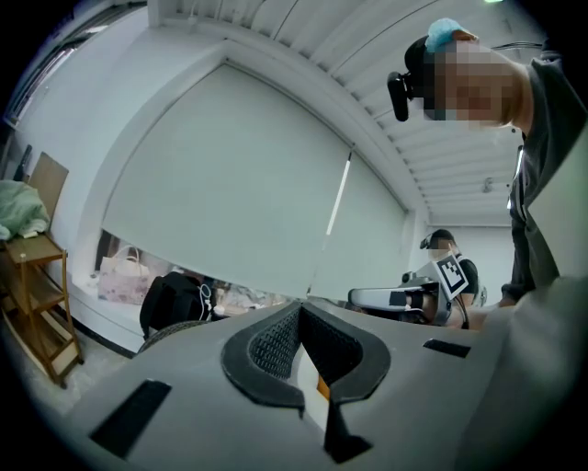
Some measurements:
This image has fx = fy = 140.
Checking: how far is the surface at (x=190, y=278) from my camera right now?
Roughly 63.1 cm
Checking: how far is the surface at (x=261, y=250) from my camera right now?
Roughly 101.3 cm
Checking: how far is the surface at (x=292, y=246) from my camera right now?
Roughly 113.8 cm
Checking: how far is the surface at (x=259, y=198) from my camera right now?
Roughly 99.8 cm
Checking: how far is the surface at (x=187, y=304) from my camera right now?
Roughly 49.7 cm
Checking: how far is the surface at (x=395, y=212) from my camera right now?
Roughly 198.2 cm
